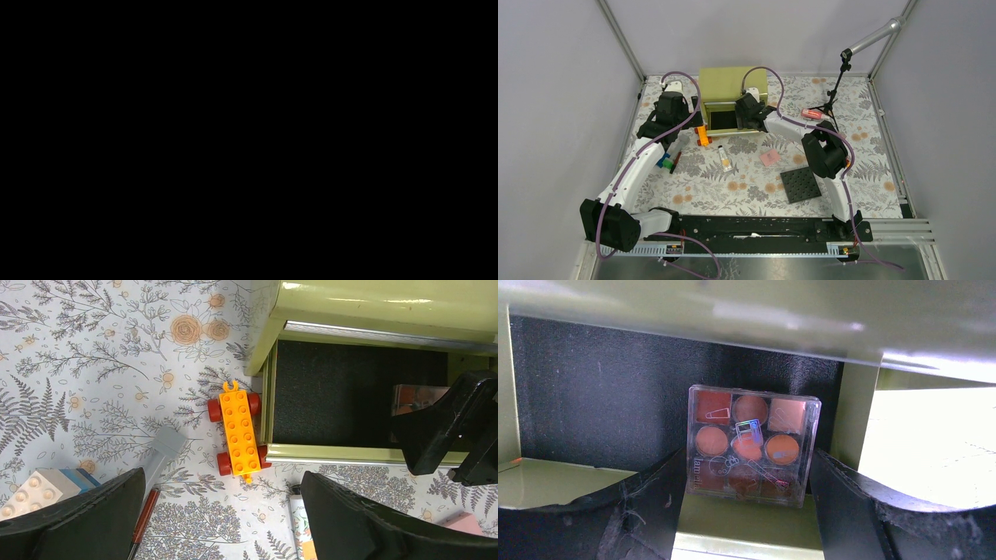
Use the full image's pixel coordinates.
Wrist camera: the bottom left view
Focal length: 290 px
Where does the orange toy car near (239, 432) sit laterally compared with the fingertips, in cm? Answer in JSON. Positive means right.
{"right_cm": 1.7}

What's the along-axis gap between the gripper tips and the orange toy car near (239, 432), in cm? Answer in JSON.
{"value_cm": 13.7}

